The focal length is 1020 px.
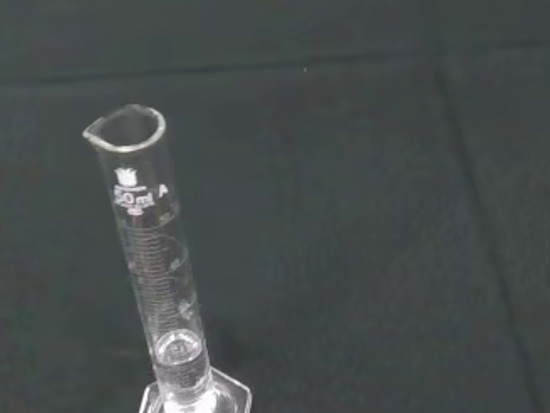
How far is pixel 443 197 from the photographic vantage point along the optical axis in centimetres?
64.5

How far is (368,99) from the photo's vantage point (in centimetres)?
71.9

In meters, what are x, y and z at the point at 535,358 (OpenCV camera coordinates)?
(0.142, 0.083, 0.552)

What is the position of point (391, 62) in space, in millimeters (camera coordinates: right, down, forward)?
(86, -106, 747)

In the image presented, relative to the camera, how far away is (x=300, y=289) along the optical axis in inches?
23.55

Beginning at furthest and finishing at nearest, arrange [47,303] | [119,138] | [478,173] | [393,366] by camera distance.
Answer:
1. [478,173]
2. [47,303]
3. [393,366]
4. [119,138]

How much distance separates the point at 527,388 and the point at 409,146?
20.2cm

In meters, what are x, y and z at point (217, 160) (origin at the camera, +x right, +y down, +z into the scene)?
(-0.038, -0.031, 0.684)

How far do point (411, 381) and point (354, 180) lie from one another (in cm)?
16.1

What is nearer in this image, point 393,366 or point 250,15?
point 393,366

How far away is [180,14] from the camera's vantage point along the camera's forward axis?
2.657 ft

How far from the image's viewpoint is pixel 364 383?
0.548 m

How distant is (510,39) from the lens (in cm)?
76.0

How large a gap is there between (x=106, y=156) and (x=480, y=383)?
0.251 metres

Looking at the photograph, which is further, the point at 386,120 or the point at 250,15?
the point at 250,15

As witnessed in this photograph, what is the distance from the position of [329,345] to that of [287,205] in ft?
0.372

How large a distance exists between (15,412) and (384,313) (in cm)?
20.3

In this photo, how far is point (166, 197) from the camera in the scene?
0.421 meters

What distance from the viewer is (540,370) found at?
54.5 cm

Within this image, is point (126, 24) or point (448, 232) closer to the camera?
point (448, 232)

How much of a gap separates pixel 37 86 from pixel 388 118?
0.254 metres

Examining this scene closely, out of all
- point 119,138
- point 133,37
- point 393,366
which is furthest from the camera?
point 133,37

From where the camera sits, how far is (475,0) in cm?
79.9
